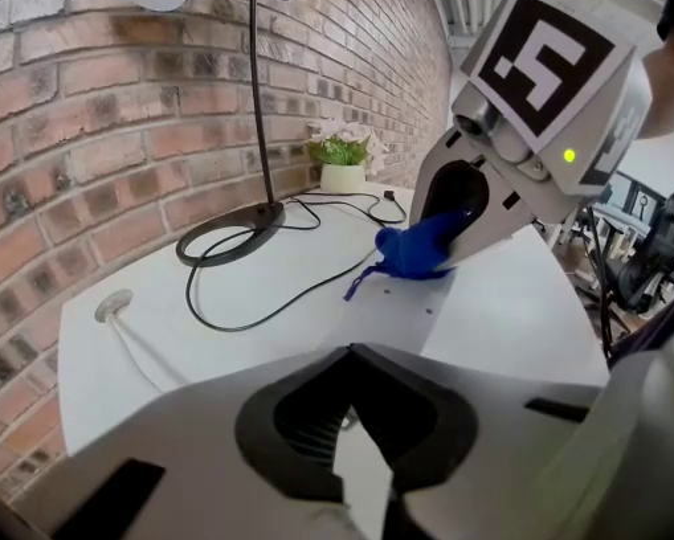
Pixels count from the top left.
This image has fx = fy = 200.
(1) What distance is the cloth at <417, 248> from the camera at?
(a) 28.8 cm
(b) 14.1 cm
(c) 58.7 cm
Solution: b
(2) What depth does the camera see the strip at <417, 313> at?
(a) 10.3 cm
(b) 18.3 cm
Solution: b
(3) For this image, determine the depth of the surface at <178, 201>.
(a) 27.6 cm
(b) 13.2 cm
(c) 121.0 cm
(d) 57.8 cm
Solution: a
(4) depth check: the surface at <264, 244> beyond the surface at <434, 184>?
(a) No
(b) Yes
Solution: b
